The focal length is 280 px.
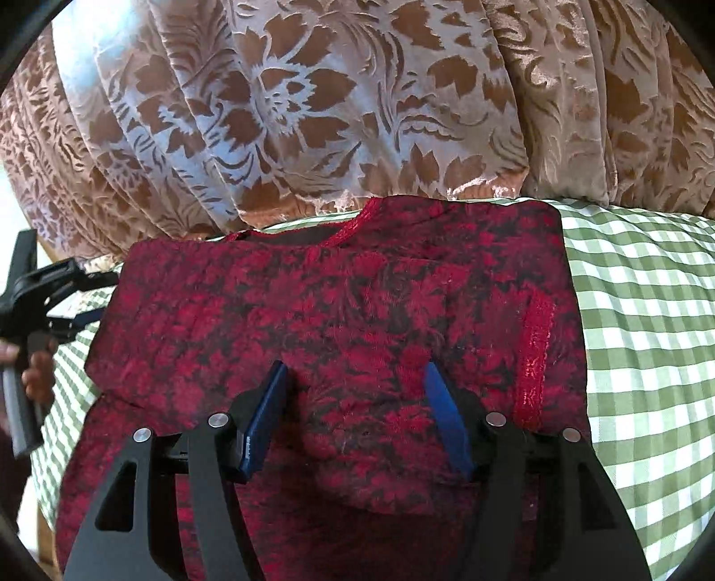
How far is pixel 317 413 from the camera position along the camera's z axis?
10.8cm

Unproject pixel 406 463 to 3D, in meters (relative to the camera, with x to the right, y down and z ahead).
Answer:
(0.019, 0.063, 0.091)

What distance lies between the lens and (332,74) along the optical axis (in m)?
0.200

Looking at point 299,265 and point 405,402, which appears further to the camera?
point 299,265

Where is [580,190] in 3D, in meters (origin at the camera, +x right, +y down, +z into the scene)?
(0.224, -0.108, 0.194)

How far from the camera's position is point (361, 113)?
0.781ft

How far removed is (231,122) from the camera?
25.7 centimetres

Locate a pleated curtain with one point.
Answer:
(313, 103)

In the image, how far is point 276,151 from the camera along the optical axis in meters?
0.303

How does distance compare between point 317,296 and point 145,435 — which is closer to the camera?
point 145,435

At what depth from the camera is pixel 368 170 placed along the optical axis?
30.3 centimetres

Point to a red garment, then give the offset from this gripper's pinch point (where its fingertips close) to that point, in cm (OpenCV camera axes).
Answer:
(340, 313), offset (-0.9, -2.9, -0.1)

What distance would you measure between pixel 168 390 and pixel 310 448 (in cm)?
9.1

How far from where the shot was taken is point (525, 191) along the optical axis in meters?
0.251

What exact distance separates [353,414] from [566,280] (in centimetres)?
12.1

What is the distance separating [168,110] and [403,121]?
11.15 inches

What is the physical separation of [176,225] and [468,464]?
1.710ft

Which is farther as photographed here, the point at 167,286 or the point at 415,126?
the point at 415,126

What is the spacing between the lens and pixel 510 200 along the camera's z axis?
0.240 m
